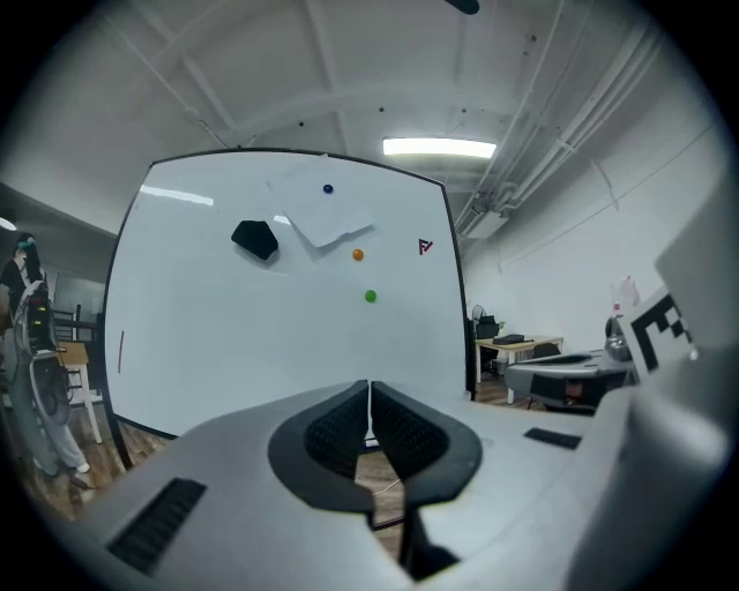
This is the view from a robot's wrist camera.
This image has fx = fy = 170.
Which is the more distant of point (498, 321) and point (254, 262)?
point (498, 321)
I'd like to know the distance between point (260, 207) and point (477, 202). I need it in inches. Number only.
138.8
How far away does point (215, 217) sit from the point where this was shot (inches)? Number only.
14.5
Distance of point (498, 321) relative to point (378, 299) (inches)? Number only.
159.6
